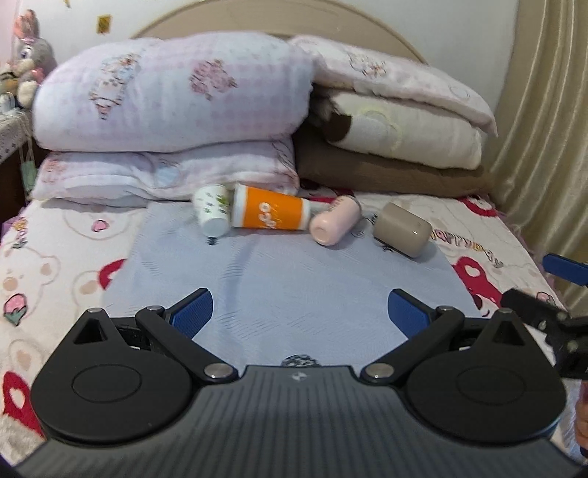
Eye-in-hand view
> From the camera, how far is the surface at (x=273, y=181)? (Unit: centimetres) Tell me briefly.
The surface at (x=273, y=181) appears at a camera distance of 54.5 centimetres.
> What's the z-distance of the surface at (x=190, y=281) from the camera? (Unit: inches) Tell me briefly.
The surface at (x=190, y=281) sits 15.5 inches from the camera.
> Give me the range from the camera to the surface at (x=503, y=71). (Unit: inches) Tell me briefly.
The range from the camera to the surface at (x=503, y=71) is 35.5 inches.
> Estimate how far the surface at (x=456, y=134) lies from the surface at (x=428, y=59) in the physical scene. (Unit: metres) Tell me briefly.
A string stretched from the surface at (x=428, y=59) to the surface at (x=456, y=134) would measure 0.538 metres.
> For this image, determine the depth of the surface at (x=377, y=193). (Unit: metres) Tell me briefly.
The range from the camera to the surface at (x=377, y=193) is 0.713 metres.
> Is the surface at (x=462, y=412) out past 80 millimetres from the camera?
No
